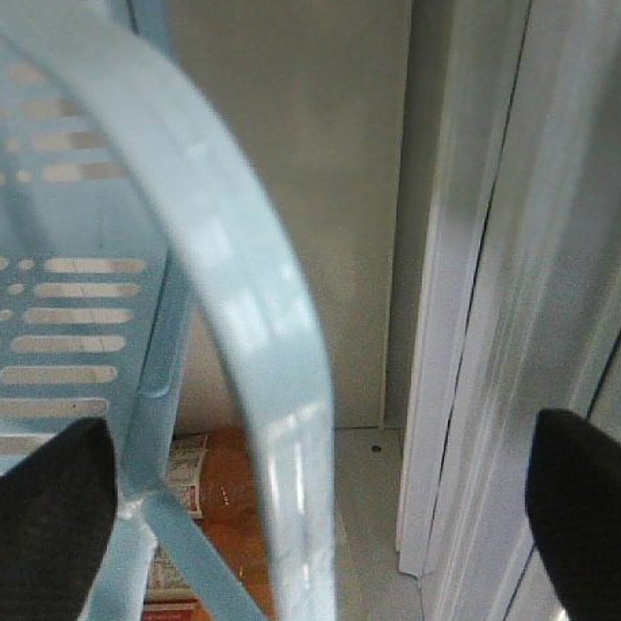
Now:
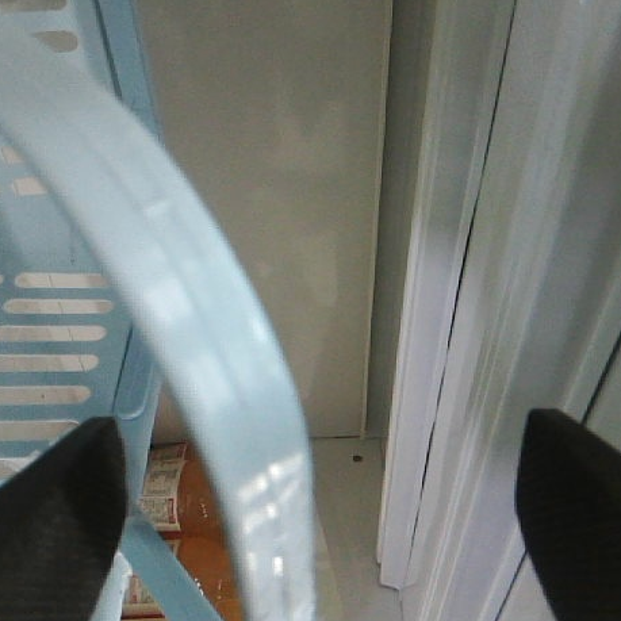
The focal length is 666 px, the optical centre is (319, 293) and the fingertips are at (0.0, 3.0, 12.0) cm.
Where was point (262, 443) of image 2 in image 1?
[292, 381]
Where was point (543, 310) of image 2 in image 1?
[558, 284]
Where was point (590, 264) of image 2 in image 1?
[604, 232]
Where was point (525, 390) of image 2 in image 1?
[540, 365]
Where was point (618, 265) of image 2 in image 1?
out of view
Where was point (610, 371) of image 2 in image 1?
[618, 351]
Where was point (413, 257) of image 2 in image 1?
[431, 239]
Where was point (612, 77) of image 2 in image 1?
out of view
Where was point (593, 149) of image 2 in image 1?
[608, 117]
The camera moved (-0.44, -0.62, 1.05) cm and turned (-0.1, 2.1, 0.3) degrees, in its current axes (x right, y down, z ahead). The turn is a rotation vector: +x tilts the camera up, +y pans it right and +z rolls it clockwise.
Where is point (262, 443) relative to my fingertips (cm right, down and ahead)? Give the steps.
Match in image 1: (292, 381)
Lens distortion: small
Corrected for the turn = (292, 381) rotated by (0.1, -2.1, -0.3) degrees = (268, 380)
Parallax in y = 380 - 443 = -63 px
Pixels from centre = 380 - 293 = 87 px
Depth = (focal length * move down - pixels from centre * move ahead) / parallax = (666 * (-0.62) - 87 * 1.05) / (-63) = (-412.92 - 91.35) / (-63) = -504.27 / (-63) = 8.0 cm
Right of the camera = (x - centre x) * depth / focal length = (262 - 319) * 8.0 / 666 = -0.7 cm
Down from the camera = (y - centre y) * depth / focal length = (443 - 293) * 8.0 / 666 = 1.8 cm
From the fingertips = (right, down, depth) - fingertips = (-0.7, 1.8, 8.0) - (0.0, 3.0, 12.0) = (-0.7, -1.2, -4.0) cm
Between the fingers? no
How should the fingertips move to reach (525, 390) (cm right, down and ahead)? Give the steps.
Match in image 1: (540, 365)
Lens distortion: small
Corrected for the turn = (540, 365) rotated by (0.1, -2.1, -0.3) degrees = (514, 362)
Parallax in y = 362 - 390 = -28 px
Pixels from centre = 362 - 293 = 69 px
Depth = (focal length * move down - pixels from centre * move ahead) / parallax = (666 * (-0.62) - 69 * 1.05) / (-28) = (-412.92 - 72.45) / (-28) = -485.37 / (-28) = 17.3 cm
Right of the camera = (x - centre x) * depth / focal length = (525 - 319) * 17.3 / 666 = 5.4 cm
Down from the camera = (y - centre y) * depth / focal length = (390 - 293) * 17.3 / 666 = 2.5 cm
From the fingertips = (right, down, depth) - fingertips = (5.4, 2.5, 17.3) - (0.0, 3.0, 12.0) = (5.4, -0.5, 5.3) cm
Between the fingers? no
